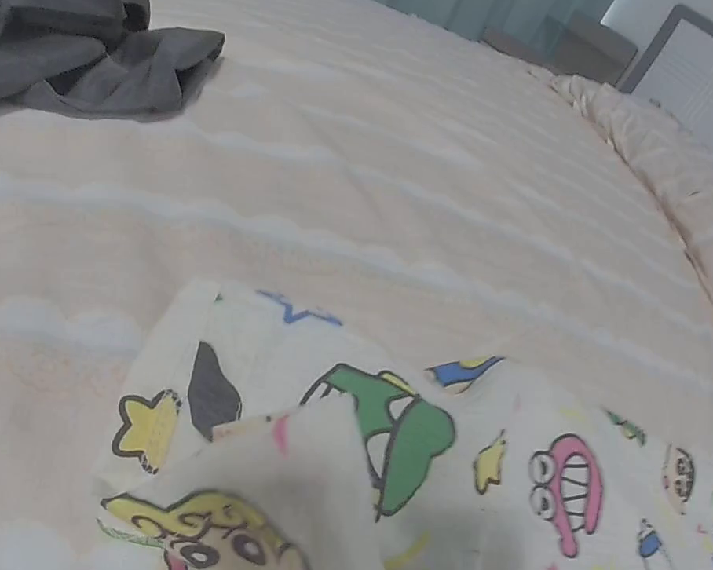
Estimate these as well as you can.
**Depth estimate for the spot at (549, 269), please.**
11.5 inches

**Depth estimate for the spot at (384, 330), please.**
7.0 inches

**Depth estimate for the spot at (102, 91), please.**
8.5 inches

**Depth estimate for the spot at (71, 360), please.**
4.3 inches

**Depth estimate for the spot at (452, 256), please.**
9.5 inches

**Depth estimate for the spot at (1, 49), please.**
7.3 inches

